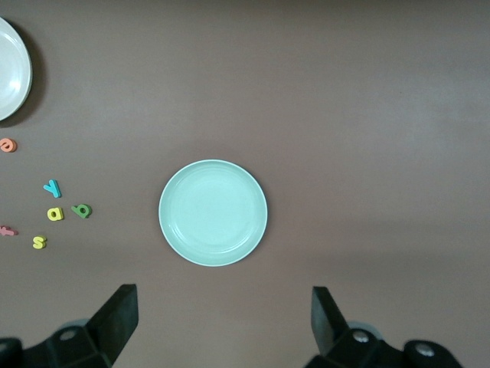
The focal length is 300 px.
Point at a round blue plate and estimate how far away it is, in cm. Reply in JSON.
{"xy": [213, 206], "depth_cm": 55.9}
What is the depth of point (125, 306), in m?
0.134
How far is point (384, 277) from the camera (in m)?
0.570
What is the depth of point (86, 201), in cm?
57.1
